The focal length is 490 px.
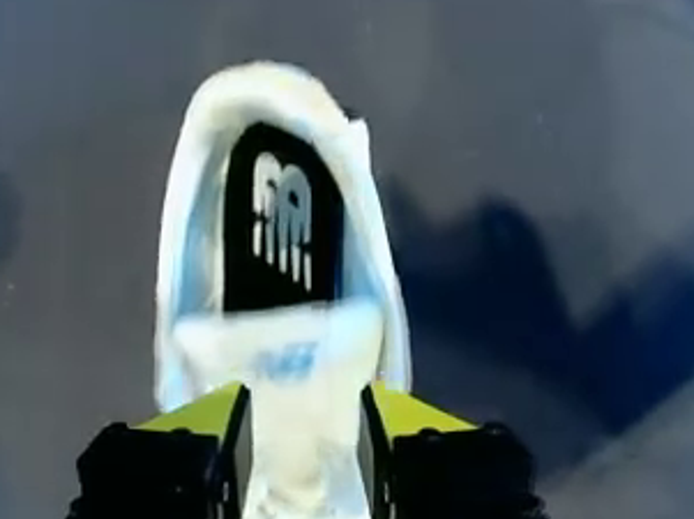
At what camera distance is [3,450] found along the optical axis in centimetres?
26.8

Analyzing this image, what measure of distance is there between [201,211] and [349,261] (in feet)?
0.215

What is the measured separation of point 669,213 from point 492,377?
0.533ft

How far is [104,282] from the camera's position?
26.7 centimetres

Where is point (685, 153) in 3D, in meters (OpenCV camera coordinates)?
(0.239, -0.064, 0.275)

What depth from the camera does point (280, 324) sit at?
170 mm

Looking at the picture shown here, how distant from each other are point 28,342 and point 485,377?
28.6 centimetres

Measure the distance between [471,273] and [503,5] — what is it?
168mm

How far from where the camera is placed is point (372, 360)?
0.583 ft

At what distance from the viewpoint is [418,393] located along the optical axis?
27.4 cm

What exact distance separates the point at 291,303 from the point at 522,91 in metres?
0.184

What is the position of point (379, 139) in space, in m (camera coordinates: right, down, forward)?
(0.019, -0.067, 0.268)

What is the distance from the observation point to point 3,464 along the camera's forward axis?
269 millimetres

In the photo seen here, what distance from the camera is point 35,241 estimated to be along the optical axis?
0.264 m

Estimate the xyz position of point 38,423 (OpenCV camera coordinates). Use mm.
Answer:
(-203, 118, 268)

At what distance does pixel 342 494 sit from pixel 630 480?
9.08 inches

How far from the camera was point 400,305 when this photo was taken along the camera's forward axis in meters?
0.180

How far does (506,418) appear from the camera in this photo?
276mm
